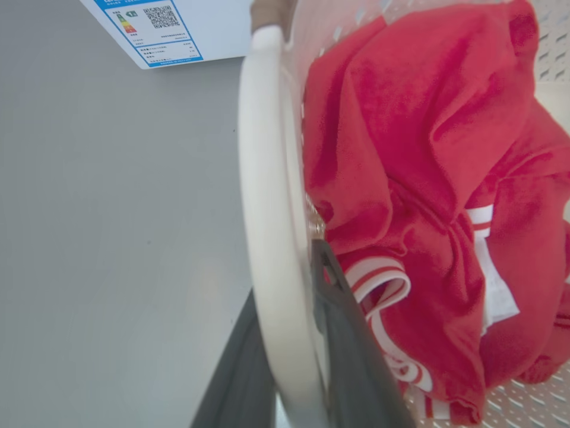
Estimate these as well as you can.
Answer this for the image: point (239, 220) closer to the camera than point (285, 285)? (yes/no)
no
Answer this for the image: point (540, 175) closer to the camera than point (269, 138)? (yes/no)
no
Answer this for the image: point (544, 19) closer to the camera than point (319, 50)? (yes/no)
no
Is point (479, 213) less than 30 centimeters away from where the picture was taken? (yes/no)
yes
